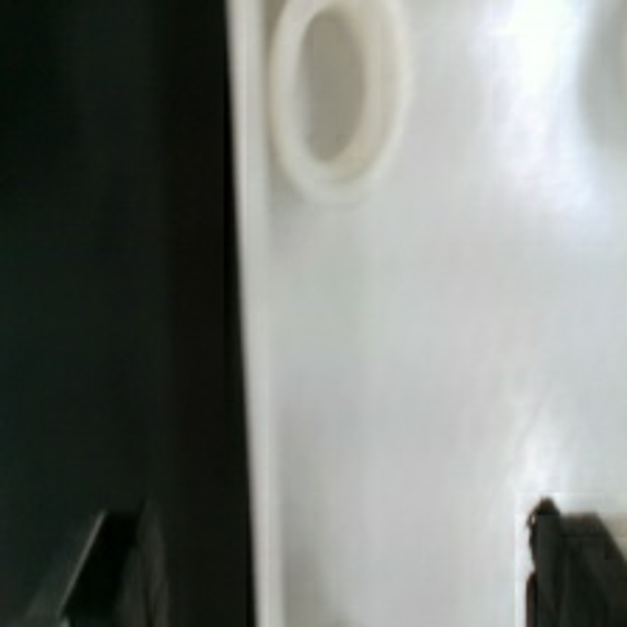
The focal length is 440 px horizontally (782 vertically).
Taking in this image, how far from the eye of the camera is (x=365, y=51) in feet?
0.437

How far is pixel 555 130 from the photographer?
14.7 cm

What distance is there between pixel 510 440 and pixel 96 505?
13.9 cm

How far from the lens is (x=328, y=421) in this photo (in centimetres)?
14.6

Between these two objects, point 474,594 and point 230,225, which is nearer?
point 230,225

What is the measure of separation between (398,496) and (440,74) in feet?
0.263

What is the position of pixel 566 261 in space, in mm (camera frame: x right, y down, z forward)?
(86, -9, 153)

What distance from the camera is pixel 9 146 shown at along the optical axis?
0.120m

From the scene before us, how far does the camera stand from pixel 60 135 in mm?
122

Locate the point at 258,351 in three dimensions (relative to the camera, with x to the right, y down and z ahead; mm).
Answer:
(-19, 8, 139)

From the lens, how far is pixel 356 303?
0.467 ft

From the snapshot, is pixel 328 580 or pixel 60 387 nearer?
pixel 60 387

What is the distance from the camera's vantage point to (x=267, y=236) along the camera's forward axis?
13.5cm

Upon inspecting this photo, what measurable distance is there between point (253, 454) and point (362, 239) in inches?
2.07

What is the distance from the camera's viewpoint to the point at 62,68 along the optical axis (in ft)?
0.393

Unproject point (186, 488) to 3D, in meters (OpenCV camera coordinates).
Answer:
(-0.042, 0.032, 0.140)

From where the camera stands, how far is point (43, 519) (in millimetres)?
134

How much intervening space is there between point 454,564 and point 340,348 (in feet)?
0.210

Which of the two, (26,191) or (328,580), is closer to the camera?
(26,191)

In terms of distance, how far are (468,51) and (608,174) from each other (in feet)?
0.188

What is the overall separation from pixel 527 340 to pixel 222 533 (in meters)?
0.110
